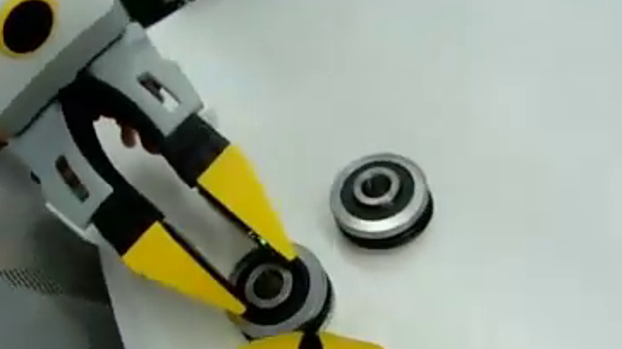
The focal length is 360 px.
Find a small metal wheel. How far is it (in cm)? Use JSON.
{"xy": [380, 198], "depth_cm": 14.2}
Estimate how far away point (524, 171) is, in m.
0.153
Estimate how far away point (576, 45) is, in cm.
20.1
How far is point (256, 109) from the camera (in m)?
0.253
